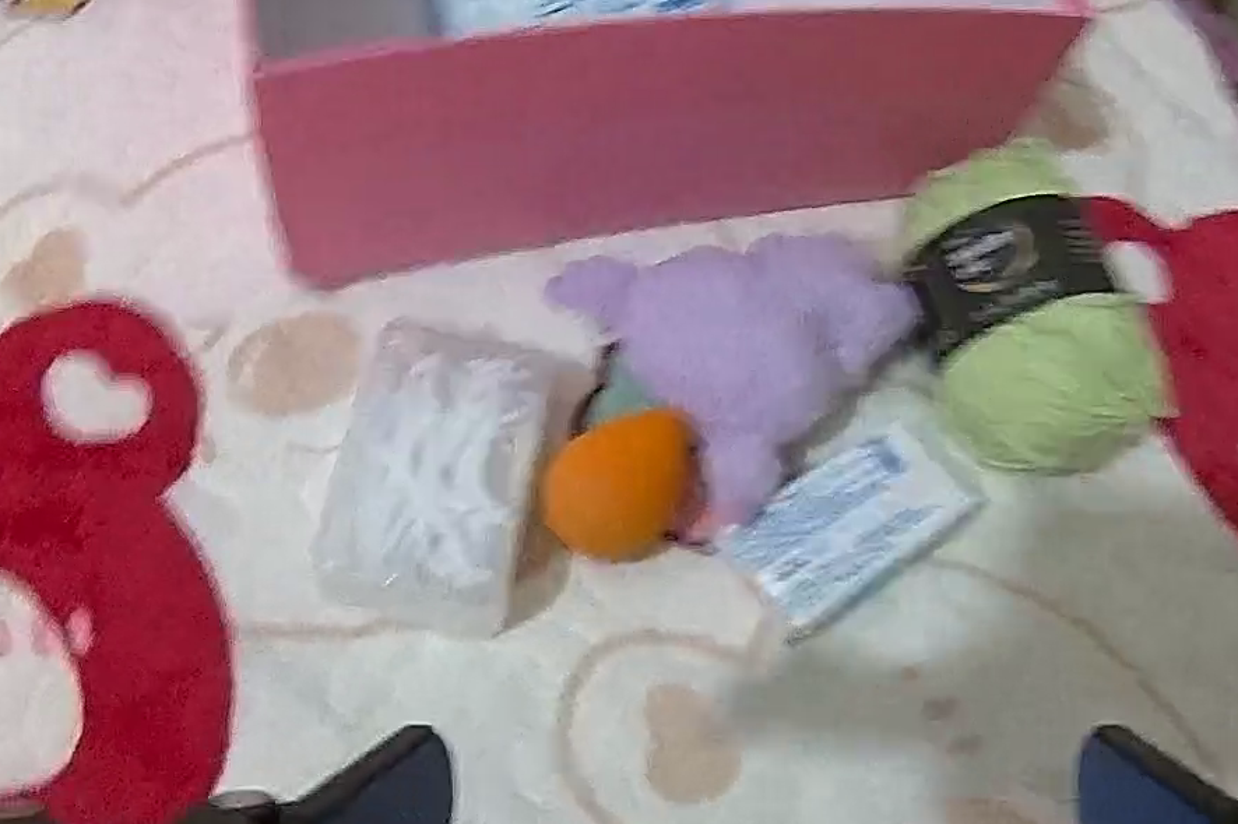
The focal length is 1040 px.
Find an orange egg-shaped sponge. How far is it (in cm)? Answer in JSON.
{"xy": [619, 479], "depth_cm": 31.6}
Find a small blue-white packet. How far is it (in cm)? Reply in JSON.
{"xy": [850, 543], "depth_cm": 33.8}
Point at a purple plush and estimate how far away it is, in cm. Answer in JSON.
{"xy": [730, 347], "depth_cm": 33.6}
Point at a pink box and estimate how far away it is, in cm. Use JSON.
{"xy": [661, 97], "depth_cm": 31.3}
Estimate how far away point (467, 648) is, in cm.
31.0
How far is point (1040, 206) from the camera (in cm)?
35.2
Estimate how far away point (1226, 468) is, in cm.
40.9
